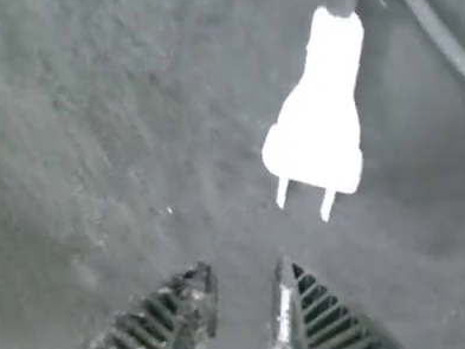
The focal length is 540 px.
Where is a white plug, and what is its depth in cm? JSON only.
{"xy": [311, 147], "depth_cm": 14.0}
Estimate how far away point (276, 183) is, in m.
0.15
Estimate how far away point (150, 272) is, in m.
0.18
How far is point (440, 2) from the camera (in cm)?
12.1
